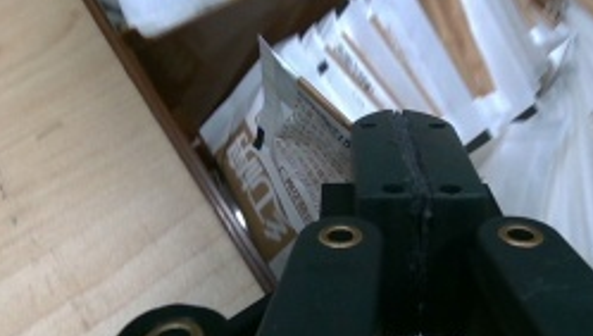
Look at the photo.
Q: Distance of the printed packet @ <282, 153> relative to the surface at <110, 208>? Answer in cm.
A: 6.9cm
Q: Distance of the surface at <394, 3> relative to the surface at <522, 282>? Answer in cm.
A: 11.4cm
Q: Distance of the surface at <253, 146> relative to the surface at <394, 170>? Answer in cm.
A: 7.2cm
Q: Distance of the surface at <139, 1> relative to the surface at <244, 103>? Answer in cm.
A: 4.3cm
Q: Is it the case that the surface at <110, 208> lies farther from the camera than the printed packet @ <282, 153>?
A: yes
